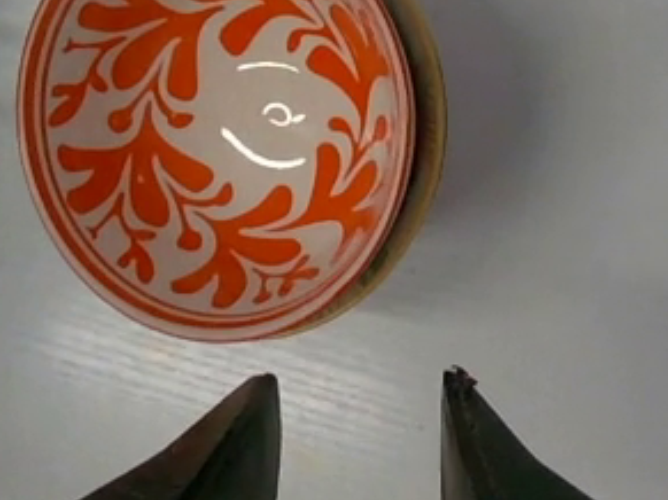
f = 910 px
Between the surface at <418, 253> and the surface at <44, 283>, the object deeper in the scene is the surface at <44, 283>.
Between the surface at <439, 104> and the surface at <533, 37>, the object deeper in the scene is the surface at <533, 37>.
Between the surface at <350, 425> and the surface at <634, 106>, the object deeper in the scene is the surface at <350, 425>.
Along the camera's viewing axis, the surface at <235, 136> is 28.4 centimetres out.
